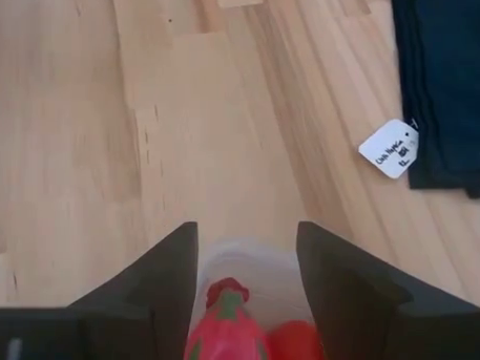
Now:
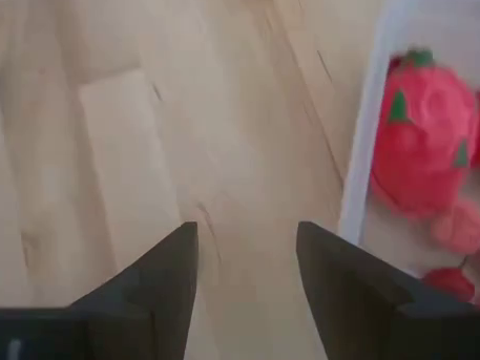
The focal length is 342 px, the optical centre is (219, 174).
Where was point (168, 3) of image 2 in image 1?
[46, 191]
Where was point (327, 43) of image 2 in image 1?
hidden
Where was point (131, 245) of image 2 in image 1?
out of view
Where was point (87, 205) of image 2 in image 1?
out of view
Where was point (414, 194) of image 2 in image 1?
out of view
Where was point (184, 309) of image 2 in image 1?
on the gripper
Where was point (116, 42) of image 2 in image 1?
out of view
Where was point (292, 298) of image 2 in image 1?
out of view
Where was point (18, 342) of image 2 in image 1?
on the gripper
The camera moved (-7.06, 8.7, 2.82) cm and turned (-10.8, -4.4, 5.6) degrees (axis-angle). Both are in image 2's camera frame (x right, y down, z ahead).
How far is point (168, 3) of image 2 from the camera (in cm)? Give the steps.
Same point in image 1: (46, 191)
Lens distortion: small
Without the rotation = (46, 191) rotated by (10.8, 4.4, -5.6) degrees = (77, 142)
Disparity in y = 142 − 3 = 139 px
Pixels from centre = 142 − 174 = -32 px
Depth = (focal length × move down − pixels from centre × move ahead) / disparity = (342 × 8.7 − (-32) × 2.82) / 139 = (2975.4 − (-90.24)) / 139 = 3065.64 / 139 = 22.1 cm
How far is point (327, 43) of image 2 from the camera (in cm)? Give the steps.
Same point in image 1: hidden, so can't triangulate
Estimated depth ≈ 20.4 cm
